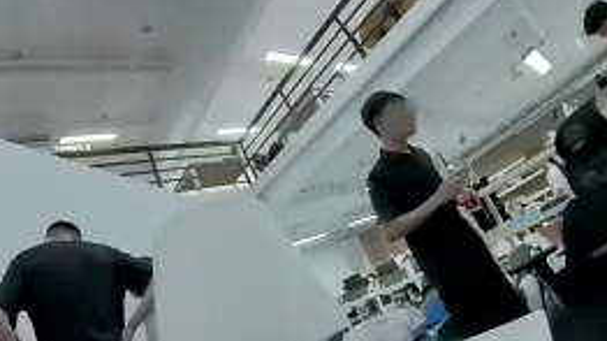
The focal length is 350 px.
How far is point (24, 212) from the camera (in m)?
2.021
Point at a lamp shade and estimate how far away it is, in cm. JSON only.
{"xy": [209, 281], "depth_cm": 31.2}
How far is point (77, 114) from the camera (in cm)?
516.4
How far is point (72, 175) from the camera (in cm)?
235.4
